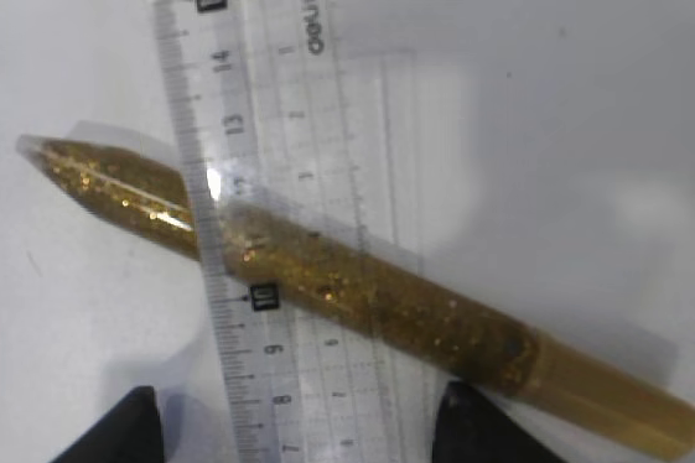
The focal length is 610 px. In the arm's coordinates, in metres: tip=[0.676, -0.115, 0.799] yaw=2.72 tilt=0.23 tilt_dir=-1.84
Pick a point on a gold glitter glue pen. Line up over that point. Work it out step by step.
Gold glitter glue pen: pixel (323, 289)
Where the gripper would land: (295, 401)
Error right in the picture ≈ 0.006 m
Error up in the picture ≈ 0.024 m
Picture right, in the arm's axes = (cos(yaw), sin(yaw)) = (cos(2.72), sin(2.72)) = (-0.912, 0.409)
Picture up, in the arm's axes = (-sin(yaw), cos(yaw)) = (-0.409, -0.912)
Move = error right * picture right + error up * picture up = 0.006 * (-0.912, 0.409) + 0.024 * (-0.409, -0.912) = (-0.015, -0.019) m
New position = tip + move = (0.676, -0.115) + (-0.015, -0.019) = (0.661, -0.134) m
Length of the move = sqrt((-0.015)^2 + (-0.019)^2) = 0.024 m
Lined up to begin with (within 0.02 m)? 0.024 >= 0.02, so no
